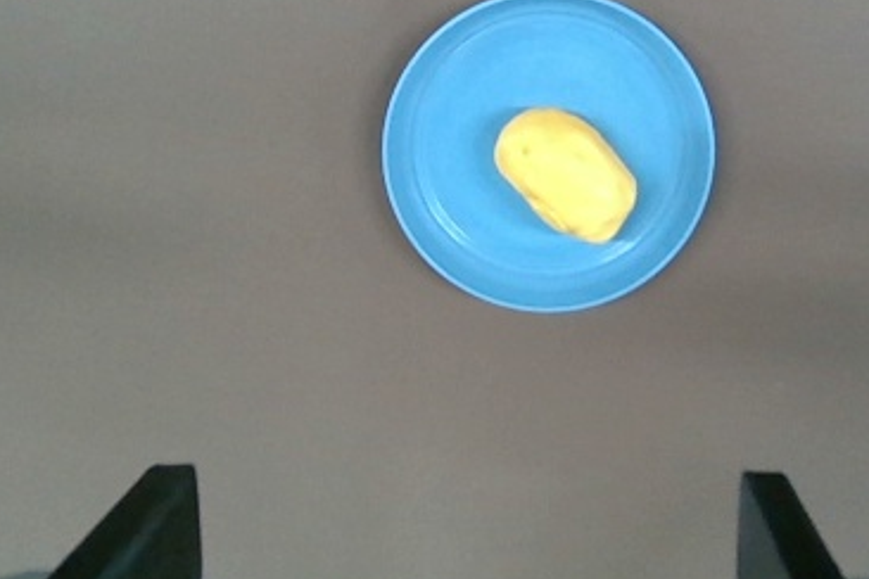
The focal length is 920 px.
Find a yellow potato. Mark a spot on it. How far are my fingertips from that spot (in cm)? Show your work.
Where the fingertips would meet: at (477, 492), depth ≈ 16.4 cm
Yellow potato: at (556, 155), depth ≈ 52.3 cm
Ahead = object depth - fingertip depth = 52.3 - 16.4 = 35.9 cm
Right of the fingertips ≈ 2.2 cm
Down from the fingertips ≈ -6.1 cm
Total distance = sqrt(ahead^2 + right^2 + down^2) = sqrt(35.9^2 + 2.2^2 + (-6.1)^2) = 36.5 cm
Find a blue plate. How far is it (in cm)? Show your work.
Pixel: (566, 48)
Edges: (383, 151), (713, 151)
Size in the image = 713 - 383 = 330 px
Actual size ≈ 19.7 cm
Distance = focal length * actual size / size in the image = 920 * 19.7 / 330 = 54.9 cm
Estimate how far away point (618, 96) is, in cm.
55.4
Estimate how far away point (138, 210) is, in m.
0.58
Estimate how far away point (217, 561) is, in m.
0.64
